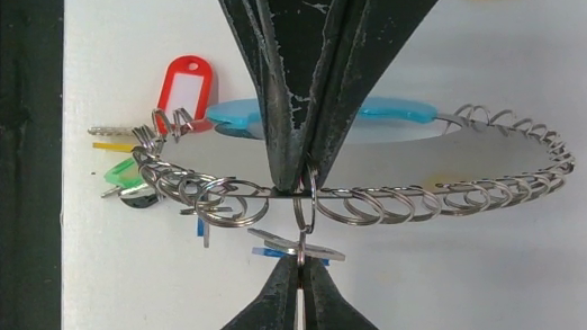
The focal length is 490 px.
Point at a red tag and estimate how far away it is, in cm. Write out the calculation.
Pixel: (187, 86)
Edges: (161, 92), (208, 93)
Size in the image = √((208 − 161)² + (93 − 92)²) = 47 px
True size ≈ 2.3 cm
Distance from the camera = focal length × true size / size in the image = 490 × 2.3 / 47 = 24.0 cm
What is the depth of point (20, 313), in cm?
24.2
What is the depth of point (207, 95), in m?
0.245
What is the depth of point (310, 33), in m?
0.091
